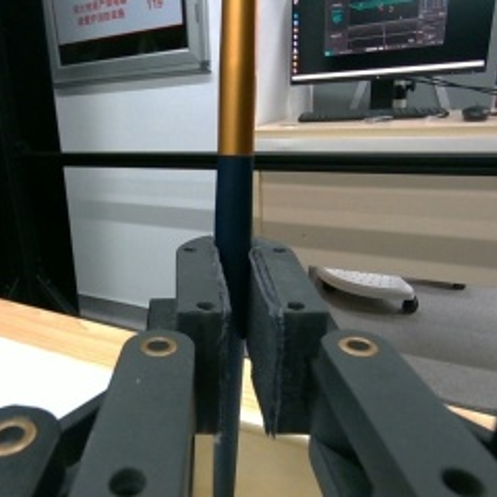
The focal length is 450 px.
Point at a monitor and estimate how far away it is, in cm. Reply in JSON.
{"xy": [377, 42], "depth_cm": 146.5}
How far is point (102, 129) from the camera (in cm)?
156.1
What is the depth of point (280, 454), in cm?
16.9
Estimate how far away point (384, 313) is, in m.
1.785
